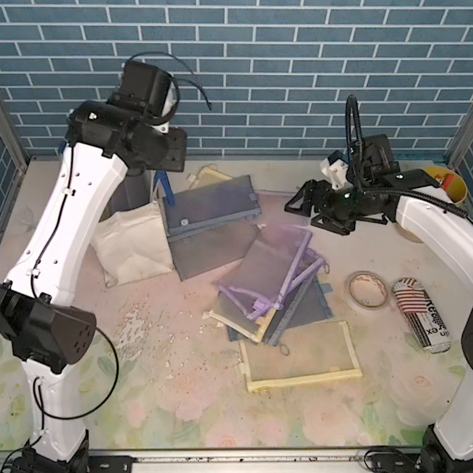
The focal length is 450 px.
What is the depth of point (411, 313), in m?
0.918
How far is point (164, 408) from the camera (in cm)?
83.1
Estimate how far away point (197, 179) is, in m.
1.174
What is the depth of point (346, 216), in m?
0.790
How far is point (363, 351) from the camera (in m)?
0.902
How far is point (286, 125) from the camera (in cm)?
118.5
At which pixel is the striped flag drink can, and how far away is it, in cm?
(416, 304), 92.7 cm
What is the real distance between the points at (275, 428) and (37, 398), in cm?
43.1
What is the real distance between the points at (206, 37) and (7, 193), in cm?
67.6
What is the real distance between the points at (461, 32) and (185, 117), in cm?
66.3
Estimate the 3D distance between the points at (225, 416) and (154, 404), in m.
0.131
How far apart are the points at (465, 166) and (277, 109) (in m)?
0.547
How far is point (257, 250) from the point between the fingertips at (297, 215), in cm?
16.8
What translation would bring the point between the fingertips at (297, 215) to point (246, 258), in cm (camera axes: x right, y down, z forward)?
-9.7, 9.8, 10.5
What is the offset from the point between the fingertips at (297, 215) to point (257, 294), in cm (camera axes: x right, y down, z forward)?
-7.7, 16.5, 4.2
